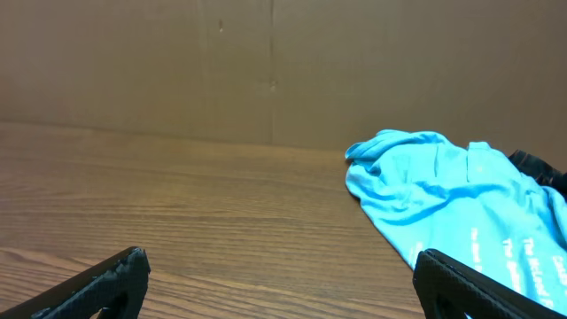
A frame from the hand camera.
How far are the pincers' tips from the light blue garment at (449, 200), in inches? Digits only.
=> 14.5
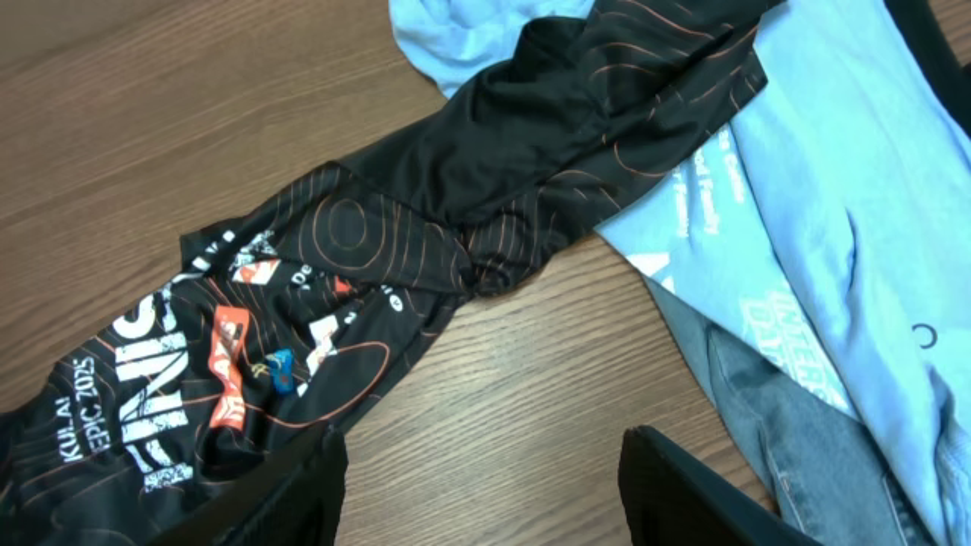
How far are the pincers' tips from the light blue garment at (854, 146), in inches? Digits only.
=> 14.0
